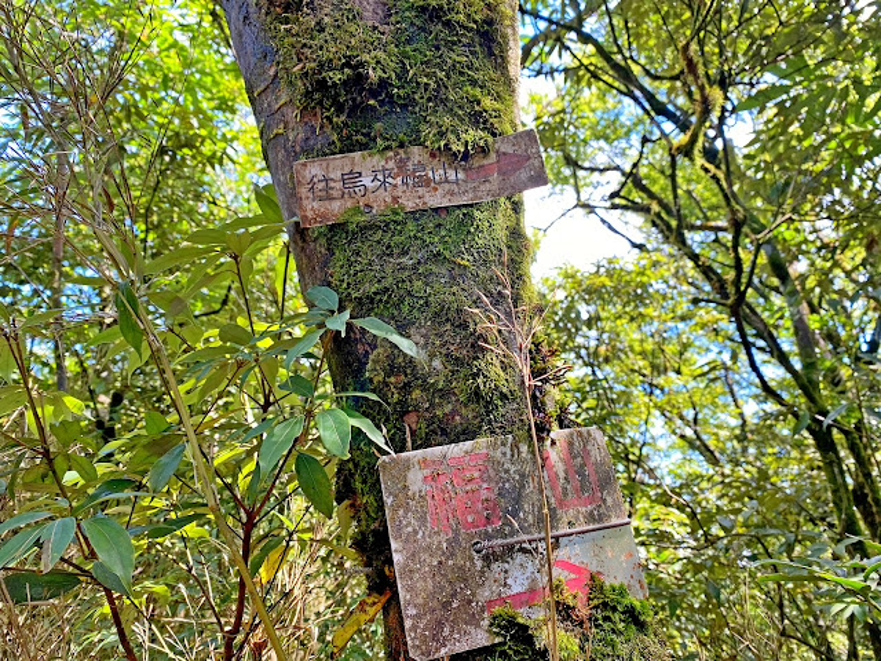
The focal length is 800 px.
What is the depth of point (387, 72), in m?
1.091
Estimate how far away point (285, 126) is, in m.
1.117
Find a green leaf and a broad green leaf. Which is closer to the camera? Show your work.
Green leaf: at (112, 547), depth ≈ 77.9 cm
Broad green leaf: at (165, 526), depth ≈ 94.0 cm
Comparison: 77.9 < 94.0
Answer: green leaf
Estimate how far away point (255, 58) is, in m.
1.156
